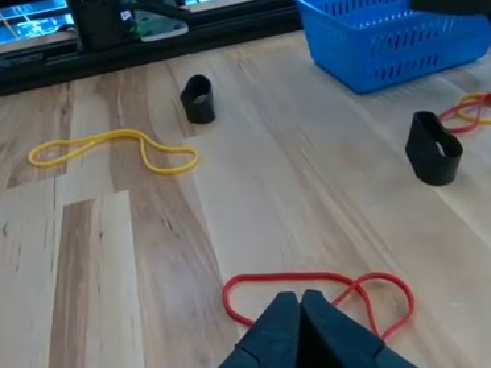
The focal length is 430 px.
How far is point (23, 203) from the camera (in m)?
0.29
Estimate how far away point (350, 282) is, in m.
0.21
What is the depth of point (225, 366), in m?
0.07
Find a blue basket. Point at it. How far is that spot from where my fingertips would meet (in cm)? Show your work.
Where the fingertips would meet: at (303, 308), depth ≈ 10.9 cm
Blue basket: at (380, 44), depth ≈ 31.7 cm
Ahead = object depth - fingertip depth = 31.7 - 10.9 = 20.8 cm
Right of the fingertips ≈ 7.8 cm
Down from the fingertips ≈ -16.1 cm
Distance = √(ahead² + right² + down²) = √(20.8² + 7.8² + (-16.1)²) = 27.4 cm
